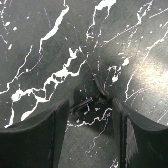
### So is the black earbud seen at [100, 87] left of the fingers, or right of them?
right

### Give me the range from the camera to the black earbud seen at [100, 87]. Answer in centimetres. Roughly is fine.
around 16 centimetres

